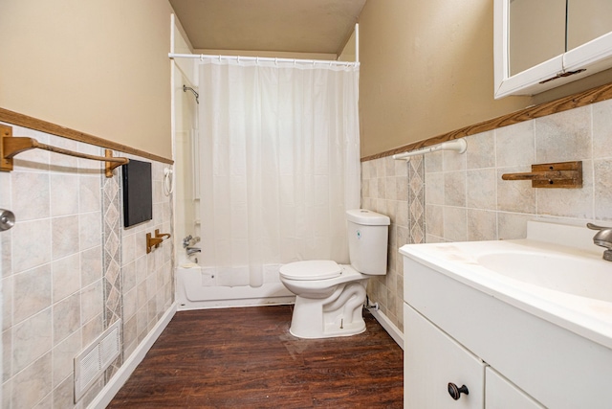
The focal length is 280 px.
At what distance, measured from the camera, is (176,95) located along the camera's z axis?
229cm

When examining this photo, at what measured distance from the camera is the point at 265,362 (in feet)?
5.19

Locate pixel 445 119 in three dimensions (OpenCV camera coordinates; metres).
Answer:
(0.65, -0.40, 1.32)

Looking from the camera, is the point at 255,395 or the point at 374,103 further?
the point at 374,103

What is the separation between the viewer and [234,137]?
2.16m

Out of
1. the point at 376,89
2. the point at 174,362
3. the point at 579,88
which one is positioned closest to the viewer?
the point at 579,88

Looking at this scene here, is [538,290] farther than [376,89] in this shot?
No

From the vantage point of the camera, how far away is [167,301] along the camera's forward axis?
2092 millimetres

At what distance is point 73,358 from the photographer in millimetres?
1077

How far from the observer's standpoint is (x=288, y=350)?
1.70 meters

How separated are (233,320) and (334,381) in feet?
3.12

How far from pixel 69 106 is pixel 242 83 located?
1.32m

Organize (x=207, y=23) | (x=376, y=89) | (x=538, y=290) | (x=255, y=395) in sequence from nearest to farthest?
1. (x=538, y=290)
2. (x=255, y=395)
3. (x=376, y=89)
4. (x=207, y=23)

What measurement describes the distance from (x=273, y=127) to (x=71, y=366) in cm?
179

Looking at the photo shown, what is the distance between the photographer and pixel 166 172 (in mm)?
2027

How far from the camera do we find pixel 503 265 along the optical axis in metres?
0.76

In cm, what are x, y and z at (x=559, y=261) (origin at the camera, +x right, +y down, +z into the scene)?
(63, 14, 69)

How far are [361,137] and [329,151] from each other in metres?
0.30

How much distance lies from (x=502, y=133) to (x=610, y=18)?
0.40 metres

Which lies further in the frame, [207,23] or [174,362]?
[207,23]

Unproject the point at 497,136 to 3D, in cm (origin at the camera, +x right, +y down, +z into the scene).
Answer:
(70, -25, 102)

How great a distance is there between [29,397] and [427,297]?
1.24 m

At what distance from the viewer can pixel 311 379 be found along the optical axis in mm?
1444
